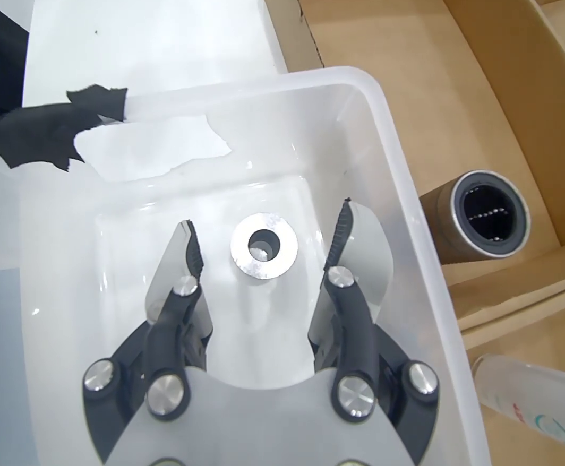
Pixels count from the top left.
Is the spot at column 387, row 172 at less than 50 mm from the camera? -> No
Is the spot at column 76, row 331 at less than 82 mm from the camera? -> No
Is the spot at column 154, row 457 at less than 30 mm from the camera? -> No
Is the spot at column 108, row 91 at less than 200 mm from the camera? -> Yes
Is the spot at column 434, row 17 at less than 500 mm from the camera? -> Yes
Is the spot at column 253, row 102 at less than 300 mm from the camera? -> Yes
